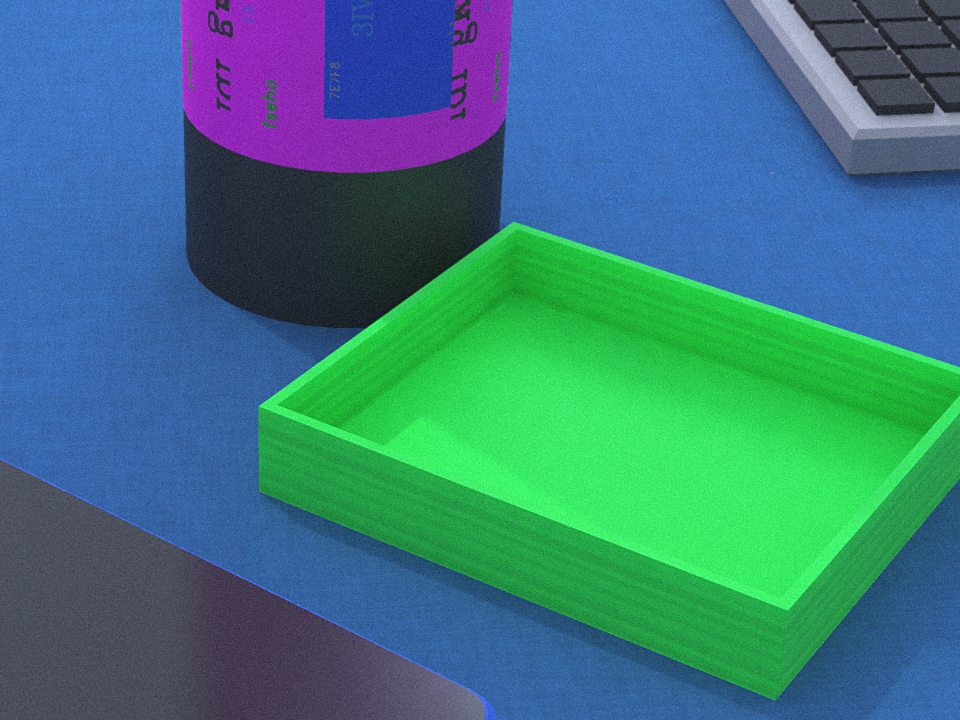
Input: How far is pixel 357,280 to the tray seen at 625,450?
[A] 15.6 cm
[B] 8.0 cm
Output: [B]
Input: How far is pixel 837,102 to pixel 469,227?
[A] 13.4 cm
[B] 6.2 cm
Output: [A]
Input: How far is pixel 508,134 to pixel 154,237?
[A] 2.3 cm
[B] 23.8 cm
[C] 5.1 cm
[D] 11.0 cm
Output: [D]
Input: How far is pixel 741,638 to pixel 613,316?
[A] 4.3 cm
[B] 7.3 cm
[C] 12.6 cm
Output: [C]
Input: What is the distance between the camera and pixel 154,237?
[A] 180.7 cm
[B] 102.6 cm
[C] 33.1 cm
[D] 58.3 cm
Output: [D]
